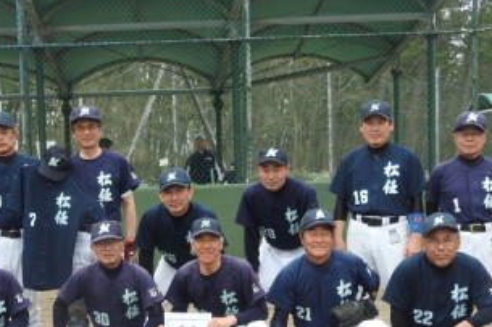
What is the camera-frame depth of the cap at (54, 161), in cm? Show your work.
Edge pixels: (65, 148), (45, 178)
True span parallel to the image plane: about 22.1 cm
Apparent span = sqrt((65 - 45)^2 + (178 - 148)^2) = 36 px
Focal length: about 920 px
Distance = focal length * true span / apparent span = 920 * 22.1 / 36 = 564.8 cm
